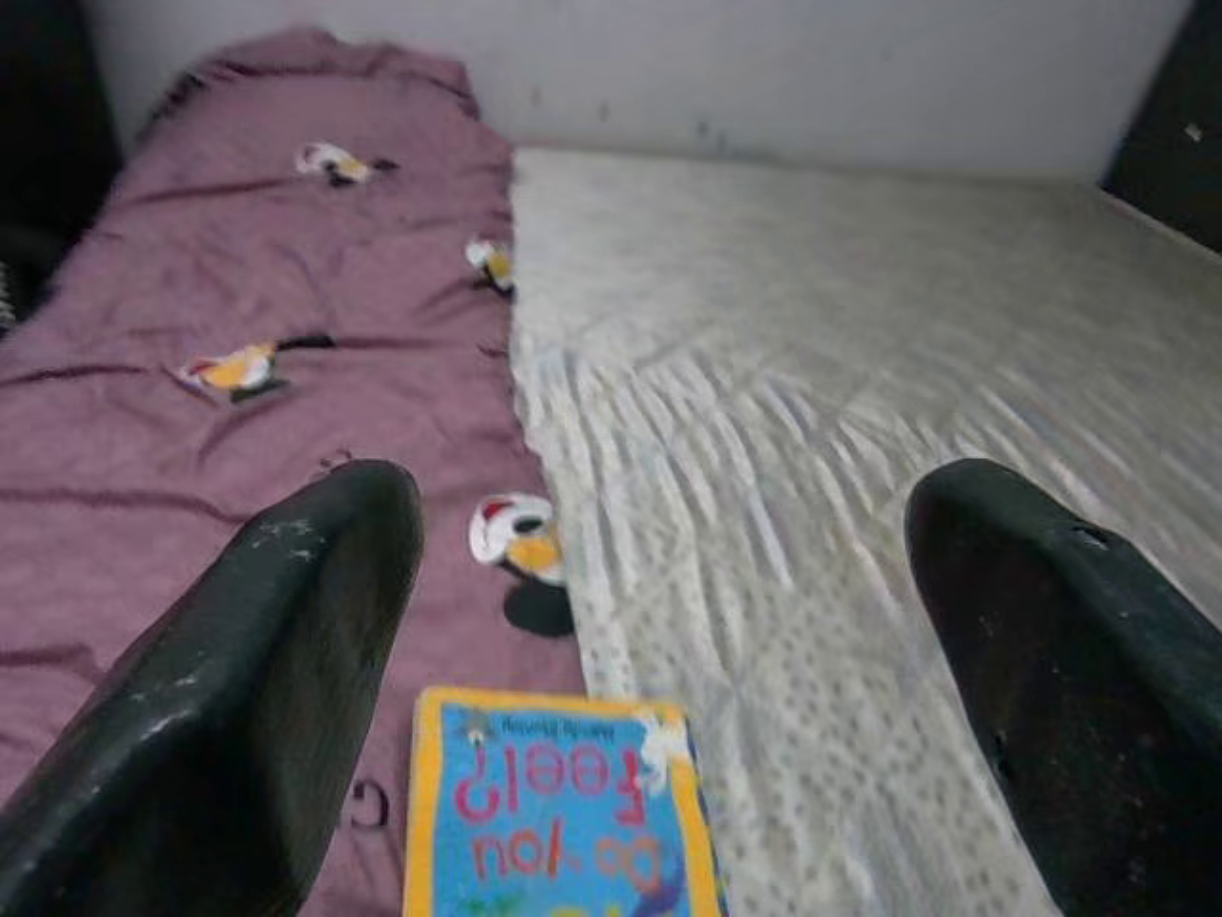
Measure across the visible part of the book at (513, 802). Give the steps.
True span: about 15.8 cm
Endpoints: (409, 802), (699, 802)
Apparent span = 699 - 409 = 290 px
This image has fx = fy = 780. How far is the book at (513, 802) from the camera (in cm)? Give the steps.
Distance from the camera = focal length * true span / apparent span = 780 * 15.8 / 290 = 42.5 cm
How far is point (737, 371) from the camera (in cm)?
82.3
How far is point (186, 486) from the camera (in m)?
0.561
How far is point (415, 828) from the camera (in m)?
0.375
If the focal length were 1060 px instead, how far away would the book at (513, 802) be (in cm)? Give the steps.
Distance from the camera = focal length * true span / apparent span = 1060 * 15.8 / 290 = 57.8 cm
